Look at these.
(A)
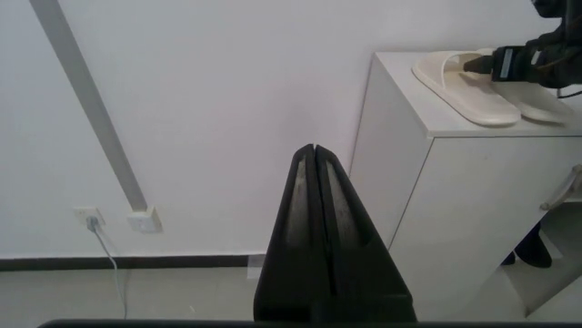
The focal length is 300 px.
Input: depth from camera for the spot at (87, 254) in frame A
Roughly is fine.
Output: Its depth is about 93 cm.
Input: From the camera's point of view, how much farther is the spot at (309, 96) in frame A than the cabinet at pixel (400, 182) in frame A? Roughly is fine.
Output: The spot at (309, 96) in frame A is 16 cm farther back.
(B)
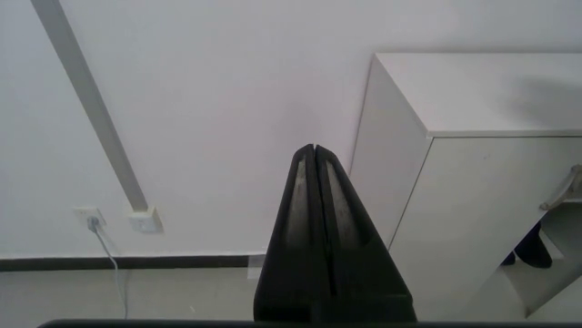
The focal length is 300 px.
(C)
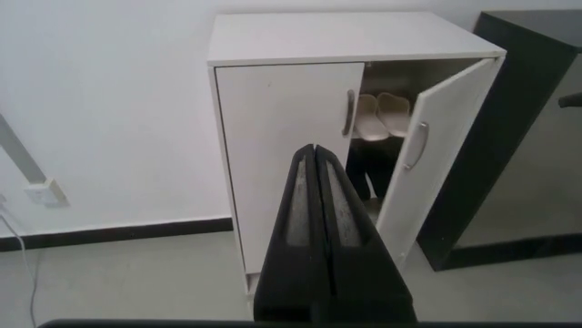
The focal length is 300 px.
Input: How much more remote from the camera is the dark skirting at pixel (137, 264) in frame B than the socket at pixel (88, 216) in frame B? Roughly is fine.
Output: 15 cm more distance.
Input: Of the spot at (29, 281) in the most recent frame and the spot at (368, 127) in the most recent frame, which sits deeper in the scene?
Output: Probably the spot at (29, 281) in the most recent frame.
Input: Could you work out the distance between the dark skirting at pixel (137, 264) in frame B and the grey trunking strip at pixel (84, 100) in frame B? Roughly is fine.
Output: I get 60 cm.
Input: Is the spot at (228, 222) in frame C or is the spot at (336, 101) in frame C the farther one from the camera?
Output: That would be the spot at (228, 222) in frame C.
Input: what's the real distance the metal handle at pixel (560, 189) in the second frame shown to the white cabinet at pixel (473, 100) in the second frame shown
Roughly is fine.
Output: About 19 cm, straight-line.
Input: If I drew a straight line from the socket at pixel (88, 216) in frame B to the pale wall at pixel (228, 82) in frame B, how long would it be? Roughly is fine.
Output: roughly 57 cm
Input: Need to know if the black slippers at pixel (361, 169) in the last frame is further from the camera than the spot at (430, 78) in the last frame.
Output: yes
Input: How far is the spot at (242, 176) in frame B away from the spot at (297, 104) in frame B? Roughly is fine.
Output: Somewhere around 24 cm.
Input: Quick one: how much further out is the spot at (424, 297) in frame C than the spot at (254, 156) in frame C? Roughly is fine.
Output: Depth difference is 41 cm.
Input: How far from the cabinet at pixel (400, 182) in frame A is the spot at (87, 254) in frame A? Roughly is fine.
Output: My estimate is 97 cm.
